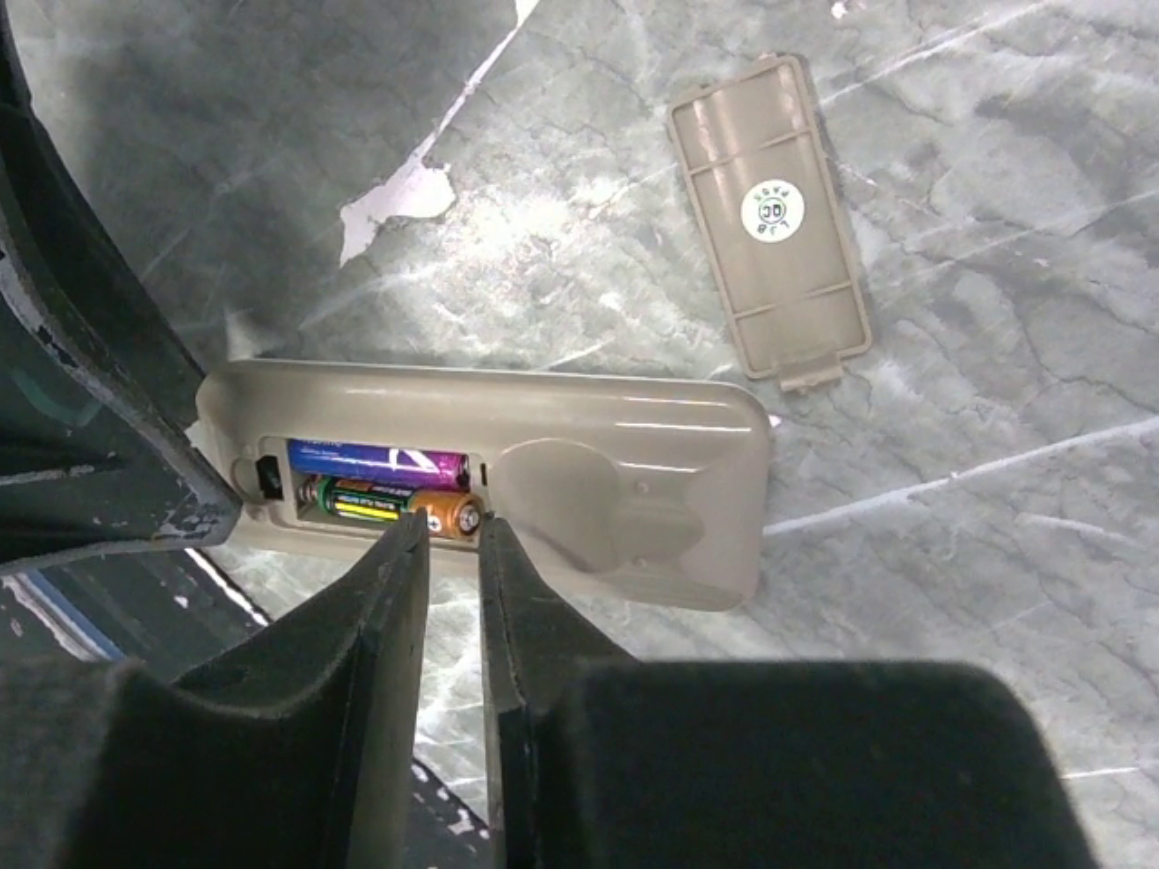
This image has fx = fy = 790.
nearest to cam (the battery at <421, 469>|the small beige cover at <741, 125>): the small beige cover
